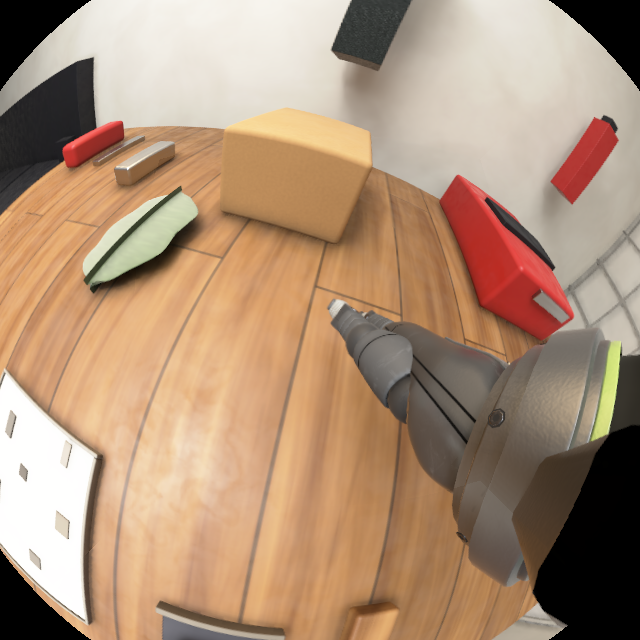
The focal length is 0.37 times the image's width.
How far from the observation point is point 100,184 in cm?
33.4

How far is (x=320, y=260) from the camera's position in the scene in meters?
0.363

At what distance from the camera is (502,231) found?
39.5 centimetres

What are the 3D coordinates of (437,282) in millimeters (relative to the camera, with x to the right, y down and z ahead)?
(234, -75, 430)

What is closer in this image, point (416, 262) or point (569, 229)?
point (416, 262)

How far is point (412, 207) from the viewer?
1.964 feet

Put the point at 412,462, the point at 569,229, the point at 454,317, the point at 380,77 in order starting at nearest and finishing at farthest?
the point at 412,462 < the point at 454,317 < the point at 380,77 < the point at 569,229

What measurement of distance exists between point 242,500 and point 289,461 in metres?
0.064

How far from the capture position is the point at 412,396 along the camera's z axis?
0.064m

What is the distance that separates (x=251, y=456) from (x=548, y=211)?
147.0 centimetres

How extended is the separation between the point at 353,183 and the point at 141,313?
1.076ft

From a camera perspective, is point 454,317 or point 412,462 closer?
point 412,462

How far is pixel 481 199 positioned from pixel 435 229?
0.572 feet

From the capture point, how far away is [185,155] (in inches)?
18.26

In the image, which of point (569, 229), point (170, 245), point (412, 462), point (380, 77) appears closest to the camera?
point (412, 462)

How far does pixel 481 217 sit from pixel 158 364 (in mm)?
708

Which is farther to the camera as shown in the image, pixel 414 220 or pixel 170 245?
pixel 414 220

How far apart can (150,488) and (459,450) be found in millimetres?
260

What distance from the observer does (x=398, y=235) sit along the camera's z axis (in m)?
0.478

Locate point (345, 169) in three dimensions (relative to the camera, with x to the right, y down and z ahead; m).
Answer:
(0.034, -0.203, 0.275)

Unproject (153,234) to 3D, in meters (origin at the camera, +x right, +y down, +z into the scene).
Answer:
(-0.243, -0.125, 0.272)

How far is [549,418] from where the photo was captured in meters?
0.022

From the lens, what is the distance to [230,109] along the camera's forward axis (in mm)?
665
